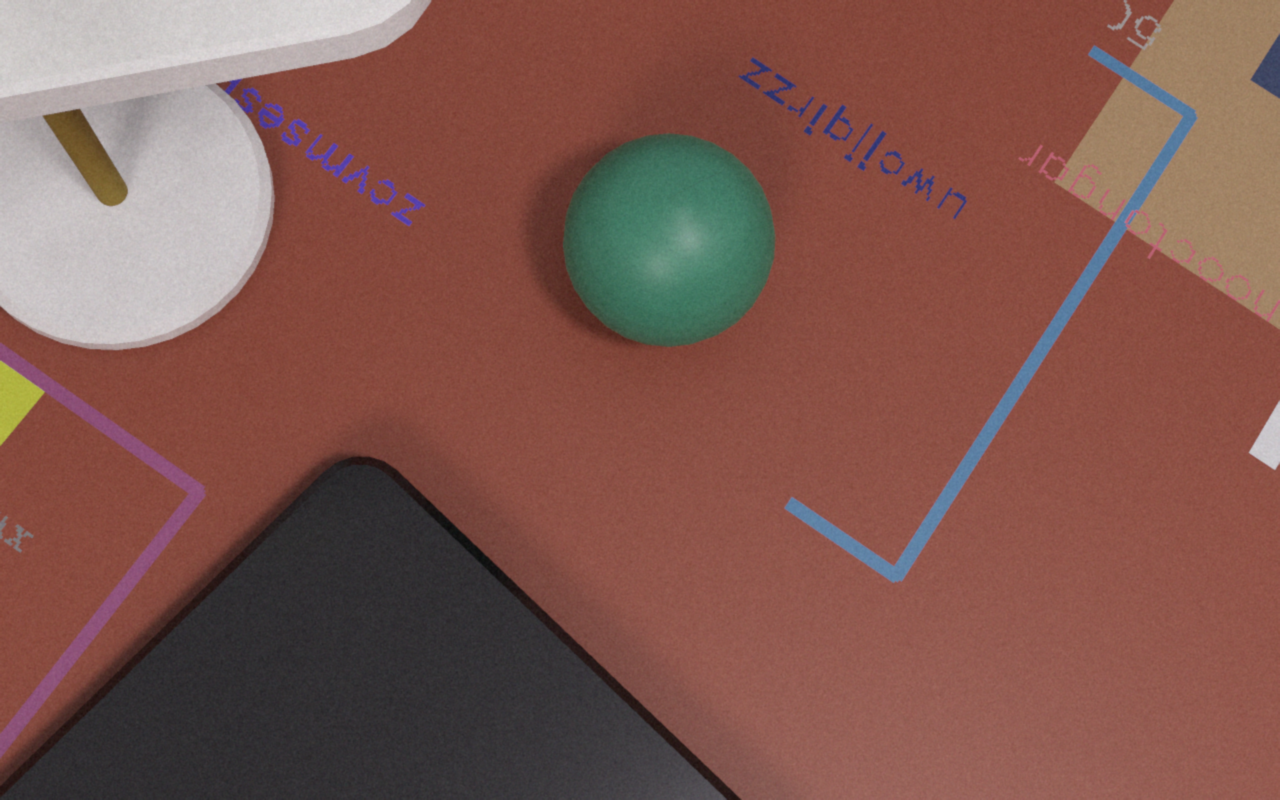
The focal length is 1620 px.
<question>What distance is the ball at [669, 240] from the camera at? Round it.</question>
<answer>29 centimeters.</answer>
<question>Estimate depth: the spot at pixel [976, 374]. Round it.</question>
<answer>32 centimeters.</answer>
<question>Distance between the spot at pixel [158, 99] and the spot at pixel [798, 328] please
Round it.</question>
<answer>13 centimeters.</answer>
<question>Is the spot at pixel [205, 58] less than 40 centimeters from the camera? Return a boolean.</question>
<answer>True</answer>
